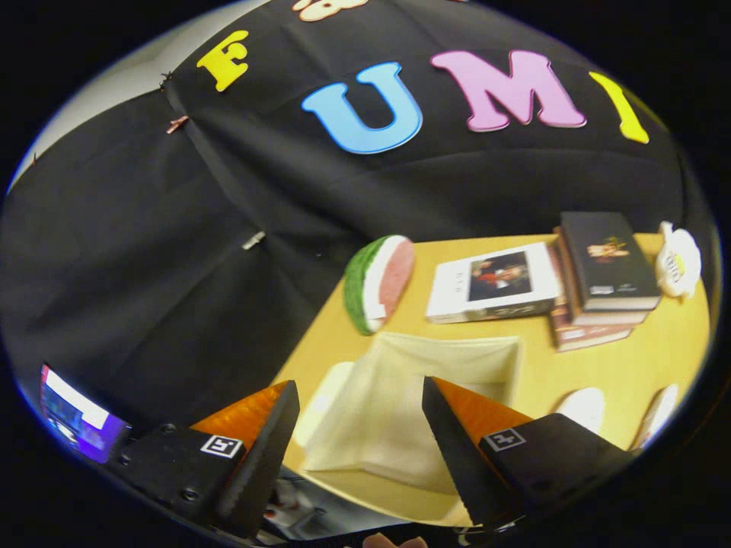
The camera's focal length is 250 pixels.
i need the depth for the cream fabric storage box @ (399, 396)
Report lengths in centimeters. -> 38.9 centimeters
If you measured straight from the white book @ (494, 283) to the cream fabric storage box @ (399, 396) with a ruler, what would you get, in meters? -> 0.311 meters
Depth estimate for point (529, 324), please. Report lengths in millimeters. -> 408 millimeters
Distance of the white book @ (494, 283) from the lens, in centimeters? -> 46.1 centimeters
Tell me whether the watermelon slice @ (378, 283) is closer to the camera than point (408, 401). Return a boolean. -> false
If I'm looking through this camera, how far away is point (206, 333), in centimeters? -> 75.2 centimeters
